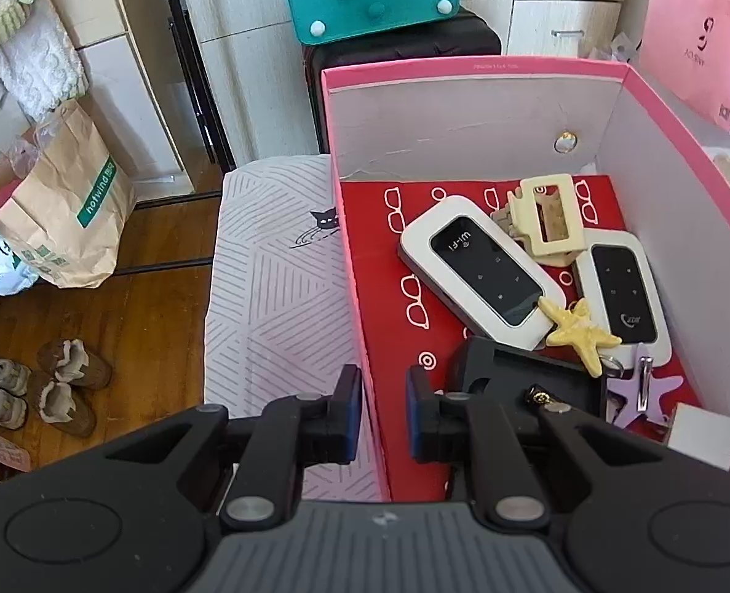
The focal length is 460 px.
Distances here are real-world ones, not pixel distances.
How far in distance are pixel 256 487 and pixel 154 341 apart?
108.8 cm

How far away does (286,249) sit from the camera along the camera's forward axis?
0.985 feet

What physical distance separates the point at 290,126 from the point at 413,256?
909 mm

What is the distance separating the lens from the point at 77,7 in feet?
2.319

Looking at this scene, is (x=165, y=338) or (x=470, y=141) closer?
(x=470, y=141)

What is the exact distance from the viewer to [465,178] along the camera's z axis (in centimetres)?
30.9

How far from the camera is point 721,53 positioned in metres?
0.589

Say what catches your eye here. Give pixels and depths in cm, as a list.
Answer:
- purple starfish (643, 394): 21.7 cm
- yellow starfish (582, 328): 22.6 cm
- white block (705, 434): 18.9 cm
- black case (523, 379): 21.8 cm

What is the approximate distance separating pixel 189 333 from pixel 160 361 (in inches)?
3.86

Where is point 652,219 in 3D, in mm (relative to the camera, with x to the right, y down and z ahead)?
(190, -48, 258)

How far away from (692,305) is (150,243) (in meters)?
1.247

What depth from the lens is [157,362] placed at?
3.294ft

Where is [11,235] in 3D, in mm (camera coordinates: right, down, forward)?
(-717, -110, 719)

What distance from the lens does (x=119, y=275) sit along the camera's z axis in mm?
1113

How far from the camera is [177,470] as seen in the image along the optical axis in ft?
0.223

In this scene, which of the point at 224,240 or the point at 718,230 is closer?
the point at 718,230

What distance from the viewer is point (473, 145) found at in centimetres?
29.1

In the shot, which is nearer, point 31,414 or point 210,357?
point 210,357
